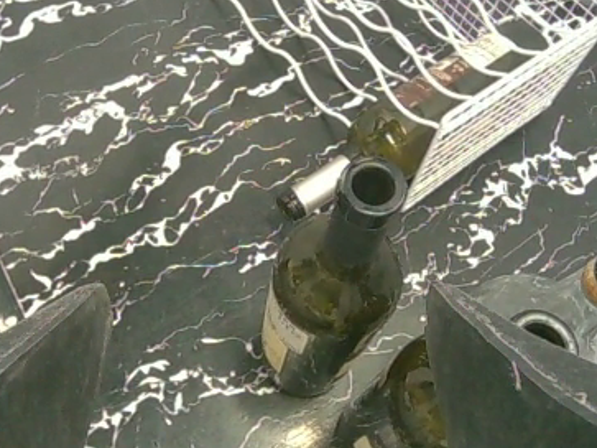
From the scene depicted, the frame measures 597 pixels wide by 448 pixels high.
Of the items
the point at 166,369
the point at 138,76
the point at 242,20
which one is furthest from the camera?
the point at 242,20

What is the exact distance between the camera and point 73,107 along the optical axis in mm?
614

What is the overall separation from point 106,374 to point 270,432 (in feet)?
0.455

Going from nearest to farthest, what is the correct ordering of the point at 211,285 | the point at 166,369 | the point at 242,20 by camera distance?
the point at 166,369 → the point at 211,285 → the point at 242,20

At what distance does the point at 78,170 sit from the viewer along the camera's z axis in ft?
1.922

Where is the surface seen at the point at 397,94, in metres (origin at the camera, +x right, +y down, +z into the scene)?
(0.085, -0.113, 0.564)

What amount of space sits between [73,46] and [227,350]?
35.1 cm

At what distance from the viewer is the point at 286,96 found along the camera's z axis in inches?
25.32

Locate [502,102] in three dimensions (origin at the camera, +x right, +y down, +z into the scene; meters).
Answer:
(0.164, -0.098, 0.525)

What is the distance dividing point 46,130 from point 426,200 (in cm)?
36.4

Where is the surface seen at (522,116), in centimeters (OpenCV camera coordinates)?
(21.1, -10.2, 61.6)

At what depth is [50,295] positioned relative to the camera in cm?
53.5

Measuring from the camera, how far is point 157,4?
2.227 feet

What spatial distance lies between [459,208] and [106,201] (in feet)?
1.067

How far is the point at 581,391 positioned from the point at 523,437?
0.013 meters

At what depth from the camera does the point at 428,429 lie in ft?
1.086

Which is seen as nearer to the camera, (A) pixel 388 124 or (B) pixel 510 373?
(B) pixel 510 373

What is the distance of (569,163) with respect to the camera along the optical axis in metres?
0.642

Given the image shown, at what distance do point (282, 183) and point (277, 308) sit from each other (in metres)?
0.245

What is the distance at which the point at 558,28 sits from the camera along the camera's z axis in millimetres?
628

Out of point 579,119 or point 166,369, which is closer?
point 166,369

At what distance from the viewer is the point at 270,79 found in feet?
2.133

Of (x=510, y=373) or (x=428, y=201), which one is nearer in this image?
(x=510, y=373)
